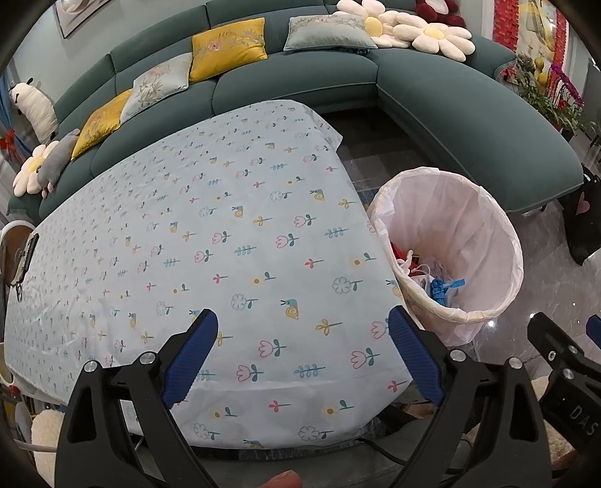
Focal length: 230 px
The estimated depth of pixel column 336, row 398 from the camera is 154 millimeters.
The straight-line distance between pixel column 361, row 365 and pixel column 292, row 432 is 82 millimeters.
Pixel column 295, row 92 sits 772 millimeters from the camera.
